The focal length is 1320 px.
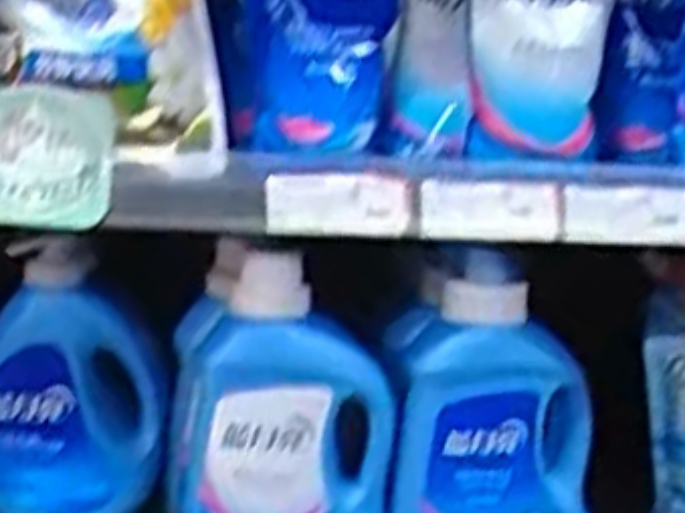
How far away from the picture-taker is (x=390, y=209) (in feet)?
2.910

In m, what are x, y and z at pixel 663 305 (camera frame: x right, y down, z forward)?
(0.274, 0.042, 1.147)

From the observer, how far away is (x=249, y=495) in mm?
928

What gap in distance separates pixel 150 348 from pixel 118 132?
182 mm

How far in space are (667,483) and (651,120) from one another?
12.01 inches

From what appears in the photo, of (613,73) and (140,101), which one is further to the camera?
(613,73)

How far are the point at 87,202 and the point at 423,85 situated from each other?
26.5 cm

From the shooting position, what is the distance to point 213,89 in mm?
930

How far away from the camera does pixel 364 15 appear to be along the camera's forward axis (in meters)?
0.964

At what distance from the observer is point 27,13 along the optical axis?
2.949ft

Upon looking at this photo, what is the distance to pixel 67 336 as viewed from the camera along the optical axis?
0.981m

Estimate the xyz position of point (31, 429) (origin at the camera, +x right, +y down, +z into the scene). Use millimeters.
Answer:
(-232, 129, 974)

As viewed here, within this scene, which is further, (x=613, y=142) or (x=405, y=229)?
(x=613, y=142)

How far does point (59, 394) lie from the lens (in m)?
0.978

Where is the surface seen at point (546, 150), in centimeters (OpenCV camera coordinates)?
(13.7, -7.2, 89.5)

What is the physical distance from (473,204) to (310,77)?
0.147 metres

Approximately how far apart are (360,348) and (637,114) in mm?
277

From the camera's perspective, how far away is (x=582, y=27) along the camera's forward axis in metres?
0.943

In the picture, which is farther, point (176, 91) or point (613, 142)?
point (613, 142)

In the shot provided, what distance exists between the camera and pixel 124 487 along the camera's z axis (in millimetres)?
982

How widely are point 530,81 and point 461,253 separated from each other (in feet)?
0.439
